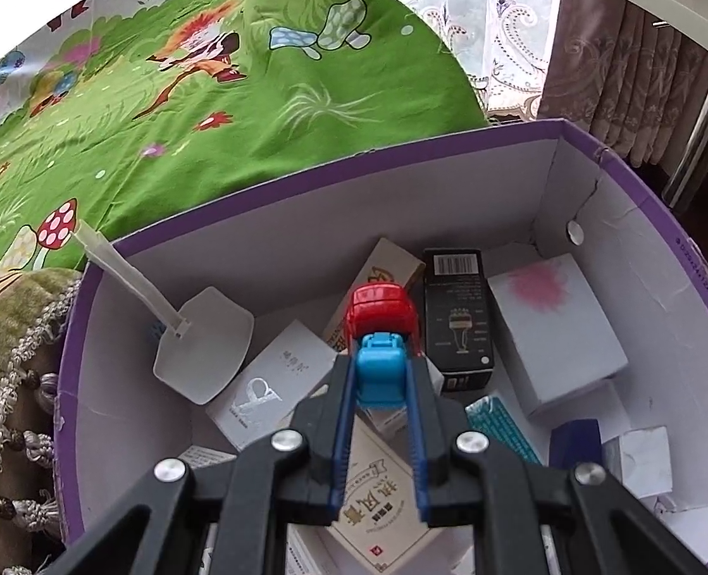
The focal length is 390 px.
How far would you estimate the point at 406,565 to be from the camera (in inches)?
7.15

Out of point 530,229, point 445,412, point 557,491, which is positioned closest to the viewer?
point 557,491

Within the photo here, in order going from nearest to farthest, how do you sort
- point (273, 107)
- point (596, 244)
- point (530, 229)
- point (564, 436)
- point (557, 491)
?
point (557, 491)
point (564, 436)
point (596, 244)
point (273, 107)
point (530, 229)

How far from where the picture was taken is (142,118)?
11.80 inches

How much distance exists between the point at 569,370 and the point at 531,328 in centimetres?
3.5

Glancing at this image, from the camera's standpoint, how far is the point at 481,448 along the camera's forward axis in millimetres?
76

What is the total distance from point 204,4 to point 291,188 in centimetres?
47.1

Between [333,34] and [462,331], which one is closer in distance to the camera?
[462,331]

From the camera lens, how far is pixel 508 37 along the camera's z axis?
70.4cm

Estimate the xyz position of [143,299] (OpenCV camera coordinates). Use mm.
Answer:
(-118, 8, 195)

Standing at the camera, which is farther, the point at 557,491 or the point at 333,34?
the point at 333,34

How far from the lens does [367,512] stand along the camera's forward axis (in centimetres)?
16.1

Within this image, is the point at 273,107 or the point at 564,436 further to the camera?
the point at 273,107

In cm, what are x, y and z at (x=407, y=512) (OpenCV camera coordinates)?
(2.3, 10.5, 15.8)

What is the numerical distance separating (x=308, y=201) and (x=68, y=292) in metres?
0.157

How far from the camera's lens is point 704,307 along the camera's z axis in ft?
0.423

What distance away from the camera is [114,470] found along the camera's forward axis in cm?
16.2

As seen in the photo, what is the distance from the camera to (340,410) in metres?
0.094

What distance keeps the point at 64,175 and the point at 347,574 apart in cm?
38.9

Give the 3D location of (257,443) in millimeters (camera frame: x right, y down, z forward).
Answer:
(-22, 34, 79)

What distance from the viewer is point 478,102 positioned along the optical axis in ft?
0.733

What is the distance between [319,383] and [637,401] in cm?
19.7

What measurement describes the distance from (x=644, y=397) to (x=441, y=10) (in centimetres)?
73.6
